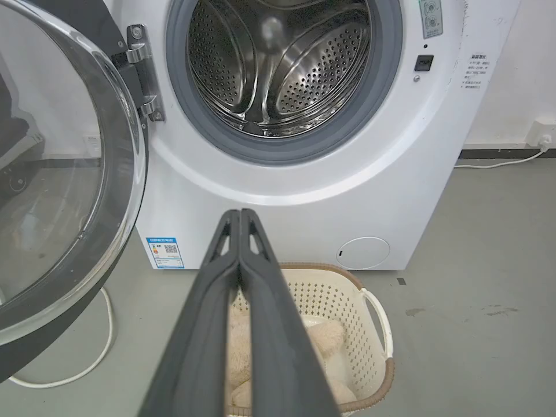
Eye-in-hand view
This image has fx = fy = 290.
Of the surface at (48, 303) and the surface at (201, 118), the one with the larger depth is the surface at (201, 118).
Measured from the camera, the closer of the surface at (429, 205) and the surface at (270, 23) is the surface at (429, 205).
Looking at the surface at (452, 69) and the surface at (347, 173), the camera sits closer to the surface at (452, 69).
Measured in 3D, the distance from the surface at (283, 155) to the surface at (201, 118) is 16 cm.
